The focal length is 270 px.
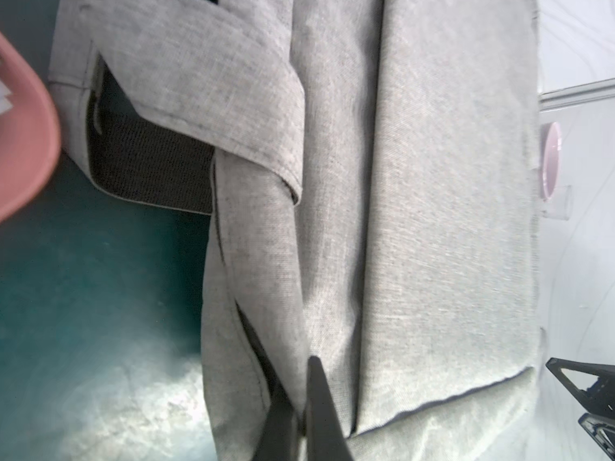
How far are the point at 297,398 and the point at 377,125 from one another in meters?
0.116

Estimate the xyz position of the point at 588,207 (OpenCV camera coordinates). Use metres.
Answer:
(0.647, -0.051, 0.644)

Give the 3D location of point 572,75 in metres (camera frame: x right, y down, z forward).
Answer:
(0.574, -0.315, 0.600)

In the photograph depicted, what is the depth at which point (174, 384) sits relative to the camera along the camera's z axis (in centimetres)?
14.8

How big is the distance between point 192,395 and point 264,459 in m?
0.119

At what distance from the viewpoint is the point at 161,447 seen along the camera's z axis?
5.75 inches

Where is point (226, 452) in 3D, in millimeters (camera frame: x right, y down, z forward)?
(-28, 73, 95)

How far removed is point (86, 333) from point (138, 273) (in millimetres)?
31

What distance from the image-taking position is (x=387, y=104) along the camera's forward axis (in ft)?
0.445

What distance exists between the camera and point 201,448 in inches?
6.34

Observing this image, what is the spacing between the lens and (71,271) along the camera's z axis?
115mm

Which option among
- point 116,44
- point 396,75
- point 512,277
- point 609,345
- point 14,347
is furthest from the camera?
point 609,345

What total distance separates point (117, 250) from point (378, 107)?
0.464 ft

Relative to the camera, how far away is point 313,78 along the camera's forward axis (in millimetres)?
112

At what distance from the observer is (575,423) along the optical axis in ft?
2.195

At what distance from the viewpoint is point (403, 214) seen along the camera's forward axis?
0.145 m

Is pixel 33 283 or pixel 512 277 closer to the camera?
pixel 33 283

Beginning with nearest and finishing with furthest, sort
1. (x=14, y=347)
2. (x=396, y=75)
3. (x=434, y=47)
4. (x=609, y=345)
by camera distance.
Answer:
1. (x=14, y=347)
2. (x=396, y=75)
3. (x=434, y=47)
4. (x=609, y=345)

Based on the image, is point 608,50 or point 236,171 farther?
point 608,50

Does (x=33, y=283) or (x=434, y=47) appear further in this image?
(x=434, y=47)

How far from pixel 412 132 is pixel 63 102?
0.158 metres

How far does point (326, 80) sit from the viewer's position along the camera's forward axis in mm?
115

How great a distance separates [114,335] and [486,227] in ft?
0.836
